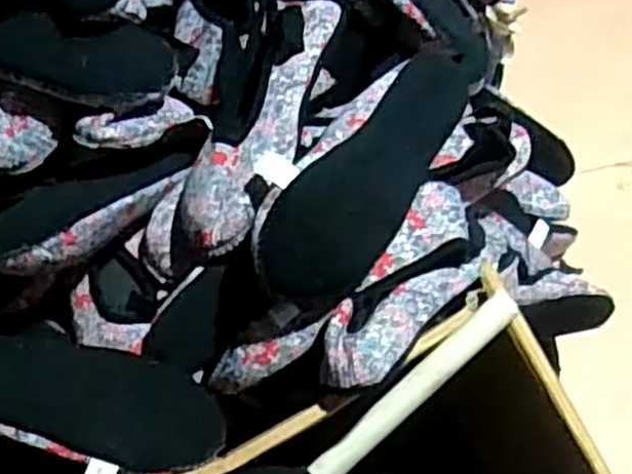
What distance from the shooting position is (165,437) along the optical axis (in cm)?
59.4

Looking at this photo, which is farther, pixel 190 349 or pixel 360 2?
pixel 360 2

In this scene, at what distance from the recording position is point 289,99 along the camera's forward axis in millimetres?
672

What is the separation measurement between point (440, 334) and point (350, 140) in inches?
6.85

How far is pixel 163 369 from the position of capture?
62.3 centimetres

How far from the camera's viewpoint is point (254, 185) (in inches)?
25.17

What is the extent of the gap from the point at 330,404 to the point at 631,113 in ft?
2.817

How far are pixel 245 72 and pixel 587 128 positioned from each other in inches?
27.43

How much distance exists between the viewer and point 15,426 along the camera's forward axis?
1.943 ft

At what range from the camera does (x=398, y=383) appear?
0.634 m

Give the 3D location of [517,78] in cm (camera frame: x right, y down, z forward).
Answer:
(32.5, -25.5, 127.9)

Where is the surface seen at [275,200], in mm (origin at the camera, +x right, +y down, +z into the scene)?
(-31, -28, 603)

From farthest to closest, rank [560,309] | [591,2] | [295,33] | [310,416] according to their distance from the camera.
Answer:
[591,2], [560,309], [295,33], [310,416]

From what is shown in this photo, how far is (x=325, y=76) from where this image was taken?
776 millimetres

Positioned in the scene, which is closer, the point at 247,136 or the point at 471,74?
the point at 247,136

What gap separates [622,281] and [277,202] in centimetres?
62.9

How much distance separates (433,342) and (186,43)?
354 mm

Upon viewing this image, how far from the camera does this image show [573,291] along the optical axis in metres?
0.792

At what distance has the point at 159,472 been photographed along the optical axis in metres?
0.582

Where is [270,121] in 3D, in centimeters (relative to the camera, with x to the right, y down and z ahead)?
(-3.8, -9.6, 66.5)

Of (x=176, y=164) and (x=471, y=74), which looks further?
(x=471, y=74)

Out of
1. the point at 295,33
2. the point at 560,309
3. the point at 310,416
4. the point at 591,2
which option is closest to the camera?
the point at 310,416

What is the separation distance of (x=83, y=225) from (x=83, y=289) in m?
0.082
